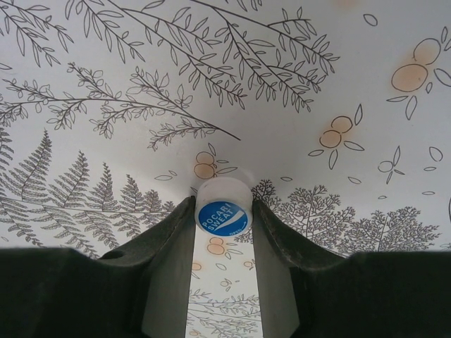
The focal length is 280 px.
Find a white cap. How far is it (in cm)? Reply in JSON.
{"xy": [223, 214], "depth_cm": 13.5}
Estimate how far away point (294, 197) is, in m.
0.14
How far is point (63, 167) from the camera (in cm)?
14.5
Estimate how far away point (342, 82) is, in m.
0.11
